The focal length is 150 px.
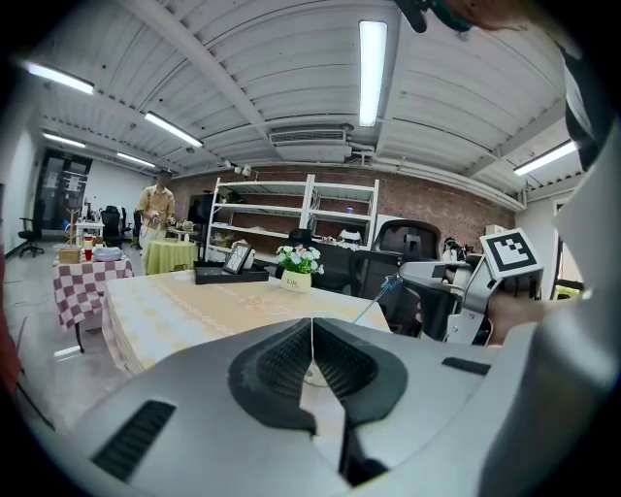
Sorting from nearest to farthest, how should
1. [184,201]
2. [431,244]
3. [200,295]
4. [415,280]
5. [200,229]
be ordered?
[415,280] → [200,295] → [431,244] → [200,229] → [184,201]

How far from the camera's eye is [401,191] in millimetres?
2356

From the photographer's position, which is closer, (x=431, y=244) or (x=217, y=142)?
(x=431, y=244)

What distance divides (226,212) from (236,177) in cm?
89.4

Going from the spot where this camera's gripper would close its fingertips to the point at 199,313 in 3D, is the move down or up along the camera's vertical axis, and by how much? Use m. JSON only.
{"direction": "down", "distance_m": 0.104}

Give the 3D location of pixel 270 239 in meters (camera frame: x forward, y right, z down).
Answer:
(2.734, -0.770, -0.172)

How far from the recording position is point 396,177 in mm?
2362

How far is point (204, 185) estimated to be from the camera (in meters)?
3.309

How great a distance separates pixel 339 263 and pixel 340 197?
52.05 inches

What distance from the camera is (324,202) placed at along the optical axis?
8.680 ft

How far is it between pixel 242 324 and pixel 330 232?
2410 millimetres

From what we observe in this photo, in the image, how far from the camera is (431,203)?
221.5cm

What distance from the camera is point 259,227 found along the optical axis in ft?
8.633

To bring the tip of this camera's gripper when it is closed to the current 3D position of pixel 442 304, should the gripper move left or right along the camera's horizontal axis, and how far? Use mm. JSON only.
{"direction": "right", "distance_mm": 156}

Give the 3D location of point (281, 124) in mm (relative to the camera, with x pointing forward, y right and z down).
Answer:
(2021, -485, -2097)

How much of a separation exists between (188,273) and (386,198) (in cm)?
290.0

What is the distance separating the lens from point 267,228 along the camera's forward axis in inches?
112.67

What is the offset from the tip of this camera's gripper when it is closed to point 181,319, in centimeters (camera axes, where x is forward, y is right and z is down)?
(13.1, -29.1, 10.5)

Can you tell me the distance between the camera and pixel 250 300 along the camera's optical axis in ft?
1.383

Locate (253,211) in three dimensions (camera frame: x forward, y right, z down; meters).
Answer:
(2.693, -1.104, -0.723)

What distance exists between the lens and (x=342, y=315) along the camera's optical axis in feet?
1.362

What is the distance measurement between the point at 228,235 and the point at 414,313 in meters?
2.952

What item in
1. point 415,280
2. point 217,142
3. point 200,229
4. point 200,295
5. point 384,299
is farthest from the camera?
point 200,229

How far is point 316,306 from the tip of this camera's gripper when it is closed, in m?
0.380

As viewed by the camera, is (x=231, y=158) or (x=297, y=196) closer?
(x=297, y=196)

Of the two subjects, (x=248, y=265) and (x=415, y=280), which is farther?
(x=248, y=265)

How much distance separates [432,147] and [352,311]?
2.966 m
